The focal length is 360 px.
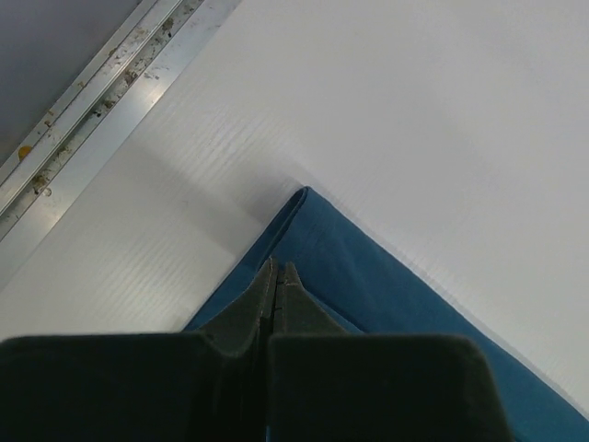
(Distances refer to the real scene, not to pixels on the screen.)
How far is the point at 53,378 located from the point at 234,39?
212 mm

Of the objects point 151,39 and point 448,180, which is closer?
point 151,39

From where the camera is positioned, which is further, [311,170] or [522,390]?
[522,390]

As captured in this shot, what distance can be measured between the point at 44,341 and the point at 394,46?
23.7 cm

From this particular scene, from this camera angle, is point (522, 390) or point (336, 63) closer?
point (336, 63)

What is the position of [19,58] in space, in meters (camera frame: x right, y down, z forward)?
(-0.137, -0.082, 0.176)

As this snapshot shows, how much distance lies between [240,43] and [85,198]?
125 millimetres

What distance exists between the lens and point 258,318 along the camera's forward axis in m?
0.09

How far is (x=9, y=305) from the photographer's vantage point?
7.94 inches

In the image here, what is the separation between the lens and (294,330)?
3.12 inches

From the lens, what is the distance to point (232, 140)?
0.689 ft

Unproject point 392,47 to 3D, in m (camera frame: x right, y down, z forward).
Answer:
(0.059, -0.109, 0.219)

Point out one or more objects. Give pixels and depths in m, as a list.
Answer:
- blue cloth (386, 285): 0.224 m
- aluminium rail (92, 121): 0.203 m

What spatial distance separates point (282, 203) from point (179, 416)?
0.618ft

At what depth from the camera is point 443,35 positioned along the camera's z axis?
22.3 cm

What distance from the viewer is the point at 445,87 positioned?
0.744ft

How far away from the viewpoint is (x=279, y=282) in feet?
0.39

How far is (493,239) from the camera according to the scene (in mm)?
242
